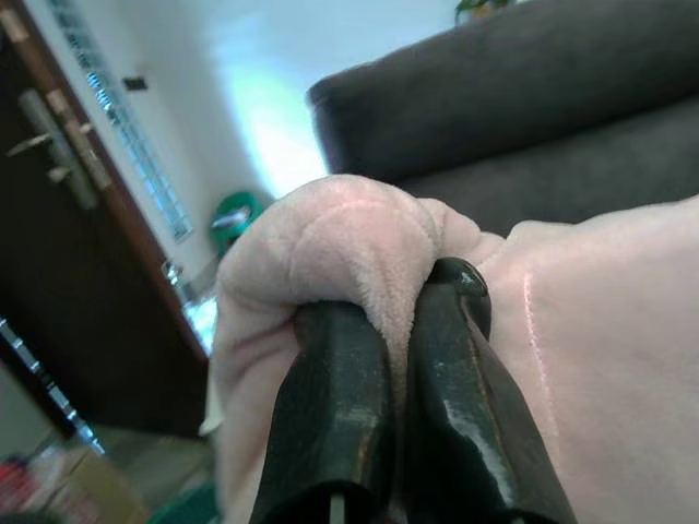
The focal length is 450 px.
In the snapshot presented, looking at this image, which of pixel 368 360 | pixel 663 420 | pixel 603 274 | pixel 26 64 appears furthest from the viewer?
pixel 26 64

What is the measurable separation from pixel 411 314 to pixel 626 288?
62 mm

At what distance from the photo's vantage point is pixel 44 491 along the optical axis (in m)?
0.82

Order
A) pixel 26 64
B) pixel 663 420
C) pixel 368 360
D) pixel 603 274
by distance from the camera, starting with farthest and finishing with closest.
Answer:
pixel 26 64
pixel 603 274
pixel 663 420
pixel 368 360

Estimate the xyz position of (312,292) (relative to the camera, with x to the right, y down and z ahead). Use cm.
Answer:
(-0.7, 0.6, 7.8)

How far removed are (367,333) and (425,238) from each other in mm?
25

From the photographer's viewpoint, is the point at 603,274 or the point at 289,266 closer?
the point at 289,266

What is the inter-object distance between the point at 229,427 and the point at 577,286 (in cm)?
9.2

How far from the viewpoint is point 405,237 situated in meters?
0.08

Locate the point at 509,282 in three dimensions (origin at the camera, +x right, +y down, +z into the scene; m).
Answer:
(0.039, 0.006, 0.109)

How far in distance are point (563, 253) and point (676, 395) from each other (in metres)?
0.04

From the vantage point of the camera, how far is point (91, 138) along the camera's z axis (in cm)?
105.4

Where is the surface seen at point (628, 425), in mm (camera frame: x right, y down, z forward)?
(54, 33, 85)

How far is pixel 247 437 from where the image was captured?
0.11m

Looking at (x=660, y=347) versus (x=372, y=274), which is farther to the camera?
(x=660, y=347)

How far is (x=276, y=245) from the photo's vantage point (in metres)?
0.08

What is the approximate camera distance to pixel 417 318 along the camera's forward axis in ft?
0.23

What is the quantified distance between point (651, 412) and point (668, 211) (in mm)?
58

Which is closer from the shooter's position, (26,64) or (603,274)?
(603,274)

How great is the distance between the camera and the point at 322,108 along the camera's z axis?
78.9 cm

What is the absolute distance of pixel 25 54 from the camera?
0.94 m

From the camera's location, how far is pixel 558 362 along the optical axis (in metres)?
0.10
